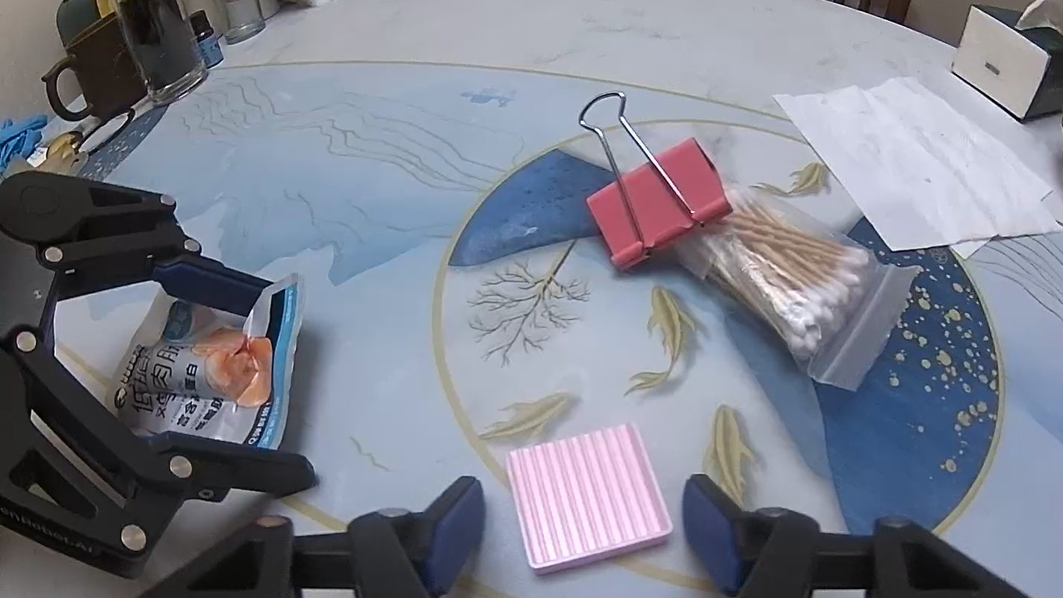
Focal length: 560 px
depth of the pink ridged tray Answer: 16.6 cm
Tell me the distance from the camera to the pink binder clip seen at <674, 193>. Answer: 20.3 cm
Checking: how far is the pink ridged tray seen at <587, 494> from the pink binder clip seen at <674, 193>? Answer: 11.5 cm
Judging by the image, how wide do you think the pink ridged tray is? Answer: 4.4 cm
